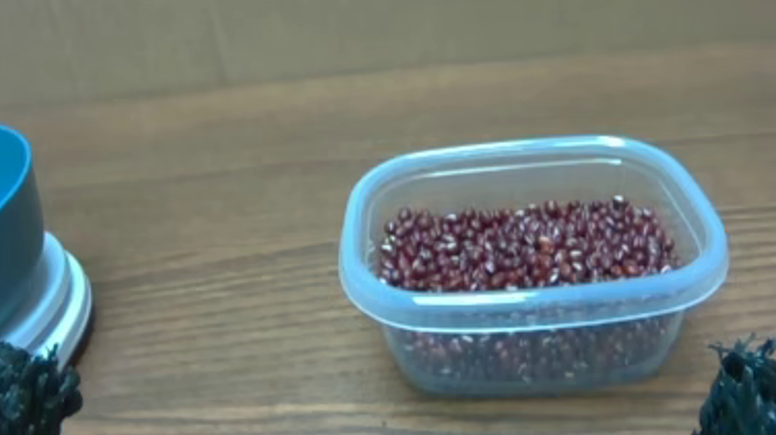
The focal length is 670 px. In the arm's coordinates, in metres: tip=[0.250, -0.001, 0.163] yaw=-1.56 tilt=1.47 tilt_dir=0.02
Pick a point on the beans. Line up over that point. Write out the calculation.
Beans: pixel (529, 246)
Where the gripper would land: below the picture
Gap right in the picture ≈ 0.052 m
Gap up in the picture ≈ 0.183 m
Picture right, in the arm's axes = (cos(yaw), sin(yaw)) = (cos(-1.56), sin(-1.56)) = (0.011, -1.000)
Picture up, in the arm's axes = (-sin(yaw), cos(yaw)) = (1.000, 0.011)
Move = gap right · picture right + gap up · picture up = 0.052 · (0.011, -1.000) + 0.183 · (1.000, 0.011) = (0.184, -0.050) m
Goal = tip + move = (0.250, -0.001) + (0.184, -0.050) = (0.434, -0.051) m
Length of the move = √(0.184² + (-0.050)²) = 0.191 m
Already lined up (within 0.02 m)? 0.191 ≥ 0.02, so no
